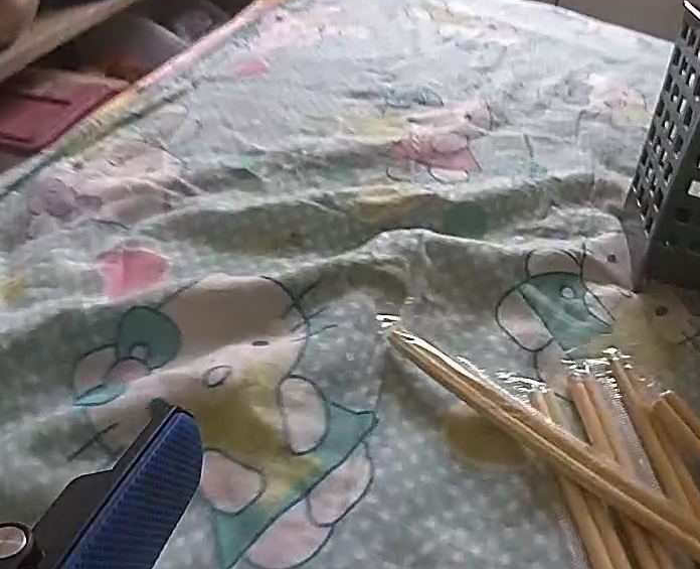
(1) Check the photo: how much farther is the pale green cartoon-print cloth seen at (x=249, y=227) than the point at (x=440, y=461), in cm?
Solution: ~7.9 cm.
(2) Check the photo: how much farther is the point at (x=93, y=413) than the point at (x=180, y=547), in cm?
Solution: ~2.4 cm.
(3) Check the photo: how much farther is the point at (x=156, y=233) than the point at (x=609, y=381), in cm?
Solution: ~4.4 cm.
(4) Not the pixel distance, the real one: how far is the point at (x=440, y=461) from the pale green cartoon-print cloth seen at (x=249, y=227), in cm?
Solution: ~13.3 cm.
